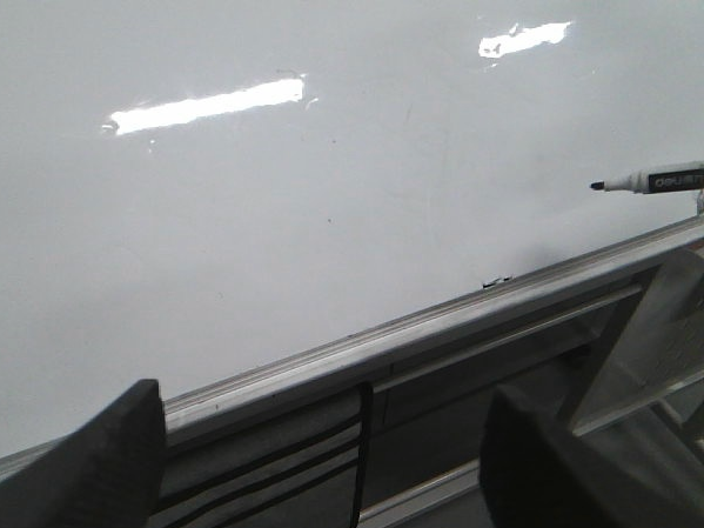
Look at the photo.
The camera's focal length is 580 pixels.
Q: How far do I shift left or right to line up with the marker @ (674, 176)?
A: right 18.5 centimeters
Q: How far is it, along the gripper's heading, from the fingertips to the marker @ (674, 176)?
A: 20.4 centimeters
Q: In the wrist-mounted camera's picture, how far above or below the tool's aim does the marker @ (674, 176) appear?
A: up 0.4 centimeters
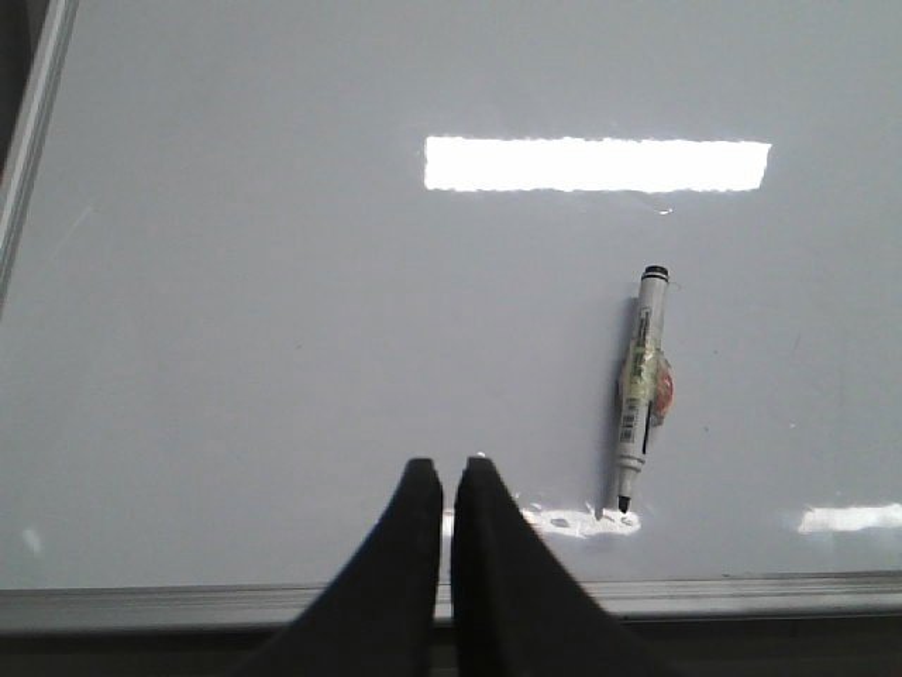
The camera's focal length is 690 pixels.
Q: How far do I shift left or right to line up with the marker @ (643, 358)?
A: right 10.6 centimeters
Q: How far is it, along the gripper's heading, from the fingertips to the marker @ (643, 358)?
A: 24.1 centimeters
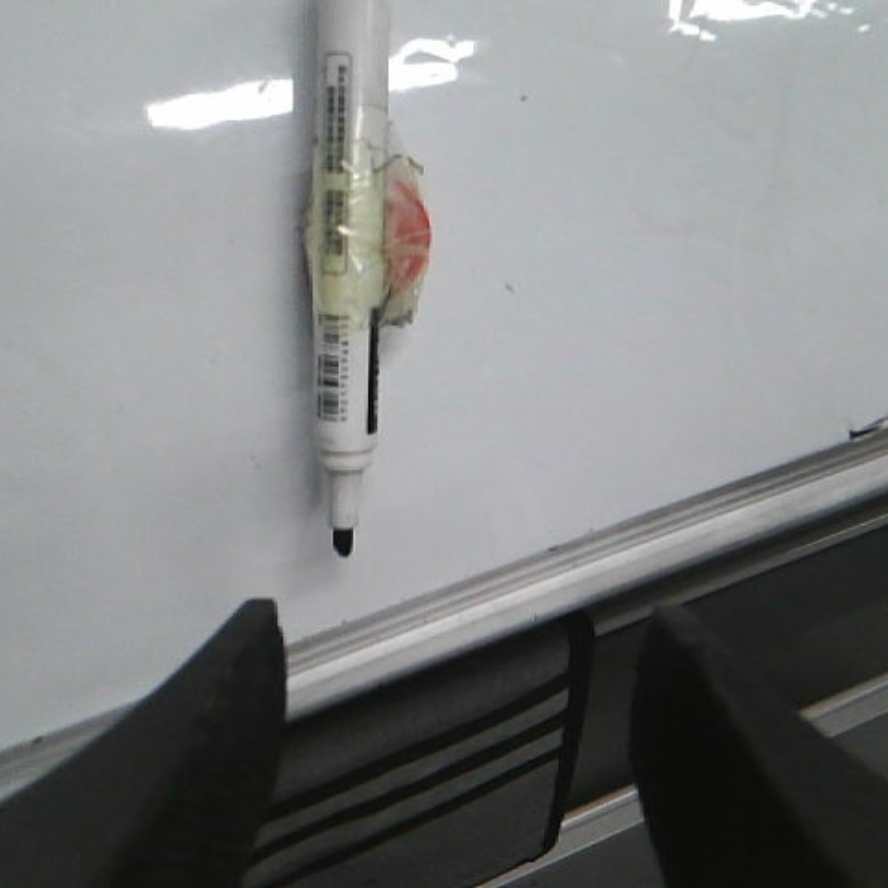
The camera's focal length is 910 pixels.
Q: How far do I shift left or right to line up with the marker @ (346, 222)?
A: left 2.4 centimeters
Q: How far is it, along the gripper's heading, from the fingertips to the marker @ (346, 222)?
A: 9.9 centimeters
